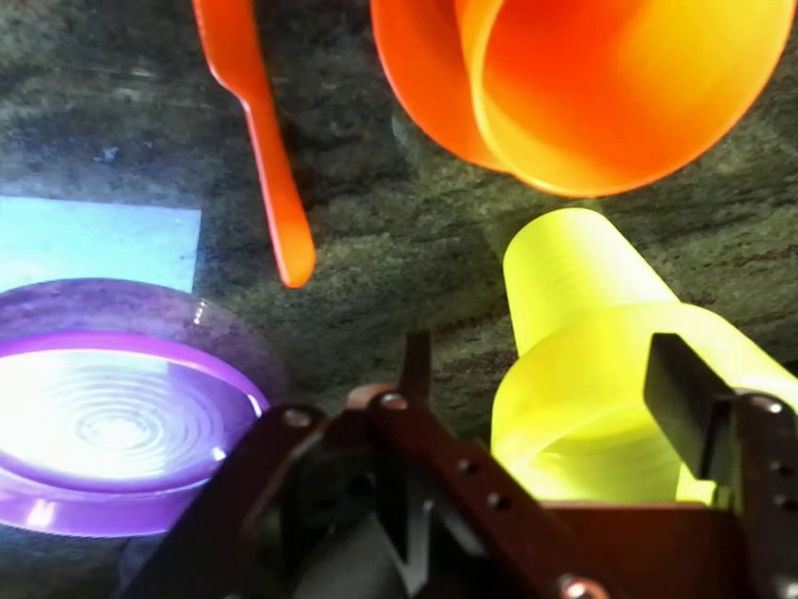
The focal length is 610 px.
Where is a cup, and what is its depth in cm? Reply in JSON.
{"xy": [576, 92], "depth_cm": 19.9}
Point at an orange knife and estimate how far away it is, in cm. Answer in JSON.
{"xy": [233, 48], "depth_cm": 20.8}
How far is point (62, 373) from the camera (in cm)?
30.5
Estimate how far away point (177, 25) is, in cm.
20.3
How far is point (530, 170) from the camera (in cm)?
16.5
